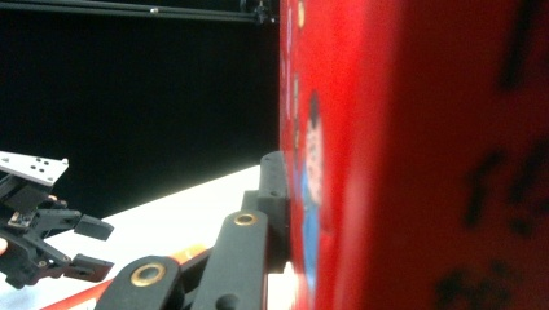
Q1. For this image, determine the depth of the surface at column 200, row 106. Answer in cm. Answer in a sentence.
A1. The camera is separated from the surface at column 200, row 106 by 132.7 centimeters.

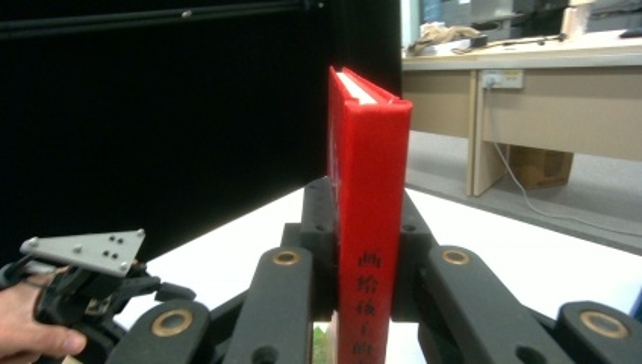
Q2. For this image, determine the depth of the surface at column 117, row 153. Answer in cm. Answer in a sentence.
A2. The camera is separated from the surface at column 117, row 153 by 109.6 centimeters.

